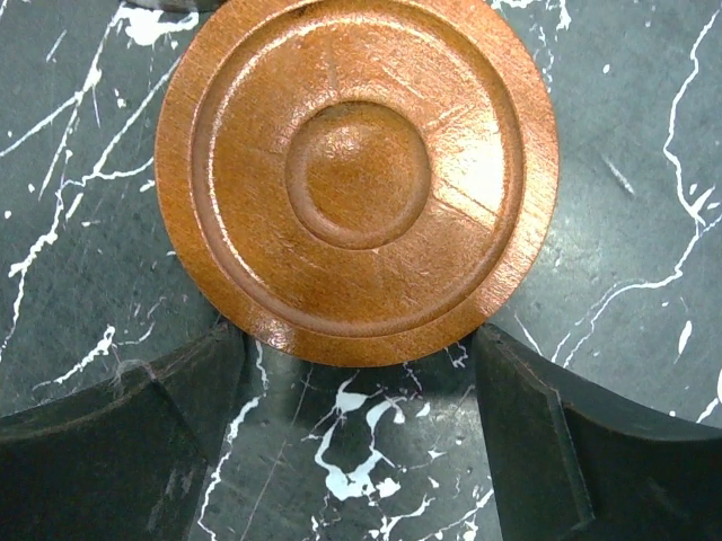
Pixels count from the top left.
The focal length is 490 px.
the dark brown coaster @ [357, 180] depth:
0.135 m
depth of the spot at [80, 202]:
0.148 m
dist the dark brown coaster @ [357, 180] to the spot at [379, 221]:
0.013 m
